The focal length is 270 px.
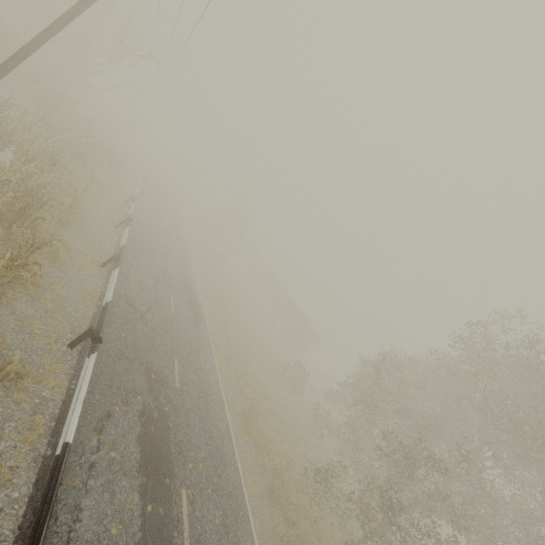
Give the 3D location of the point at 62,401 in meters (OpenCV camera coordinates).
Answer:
(-5.07, 3.11, 6.58)

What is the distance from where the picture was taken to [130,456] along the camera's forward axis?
22.9 feet

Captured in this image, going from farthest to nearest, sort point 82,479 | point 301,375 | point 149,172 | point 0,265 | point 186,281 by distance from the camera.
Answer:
1. point 149,172
2. point 301,375
3. point 186,281
4. point 0,265
5. point 82,479

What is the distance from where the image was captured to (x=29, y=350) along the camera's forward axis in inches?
266

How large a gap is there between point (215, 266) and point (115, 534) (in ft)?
99.3

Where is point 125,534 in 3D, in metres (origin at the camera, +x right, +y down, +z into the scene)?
(-3.07, 5.48, 5.70)

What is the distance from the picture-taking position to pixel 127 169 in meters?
27.7

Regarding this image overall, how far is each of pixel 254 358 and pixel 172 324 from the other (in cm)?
1130

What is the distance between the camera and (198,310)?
18719mm

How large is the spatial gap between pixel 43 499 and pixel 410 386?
58.7ft

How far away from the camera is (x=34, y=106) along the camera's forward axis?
59.1 ft

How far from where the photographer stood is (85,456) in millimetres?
6082

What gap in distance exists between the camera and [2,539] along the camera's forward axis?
4328 millimetres

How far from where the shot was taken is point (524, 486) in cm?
1328

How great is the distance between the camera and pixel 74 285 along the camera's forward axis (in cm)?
971

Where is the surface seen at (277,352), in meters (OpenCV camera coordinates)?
(0.57, 9.80, 33.19)

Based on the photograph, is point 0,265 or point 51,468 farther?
point 0,265

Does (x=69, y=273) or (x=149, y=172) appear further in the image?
(x=149, y=172)

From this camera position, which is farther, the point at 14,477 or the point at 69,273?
the point at 69,273

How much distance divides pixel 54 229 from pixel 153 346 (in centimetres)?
600

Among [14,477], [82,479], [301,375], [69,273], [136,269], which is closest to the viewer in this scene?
[14,477]

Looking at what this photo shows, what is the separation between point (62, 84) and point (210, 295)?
69.7 ft
